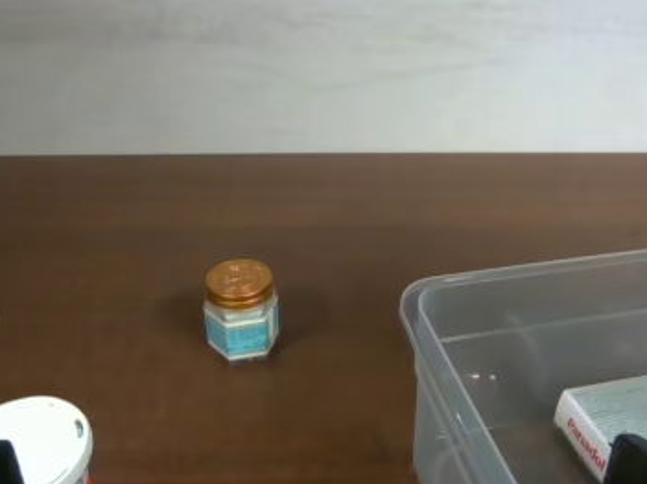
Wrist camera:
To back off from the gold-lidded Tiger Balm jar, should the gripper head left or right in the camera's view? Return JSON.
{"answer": "right"}
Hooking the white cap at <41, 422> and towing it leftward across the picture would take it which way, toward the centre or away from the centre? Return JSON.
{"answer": "away from the centre"}
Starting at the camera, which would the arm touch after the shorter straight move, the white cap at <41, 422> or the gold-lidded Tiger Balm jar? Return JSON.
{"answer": "the white cap"}
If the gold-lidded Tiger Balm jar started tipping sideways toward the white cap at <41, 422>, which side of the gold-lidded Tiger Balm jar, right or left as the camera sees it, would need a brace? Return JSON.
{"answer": "left"}
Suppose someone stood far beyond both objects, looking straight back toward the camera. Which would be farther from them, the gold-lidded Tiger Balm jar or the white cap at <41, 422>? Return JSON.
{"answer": "the white cap"}
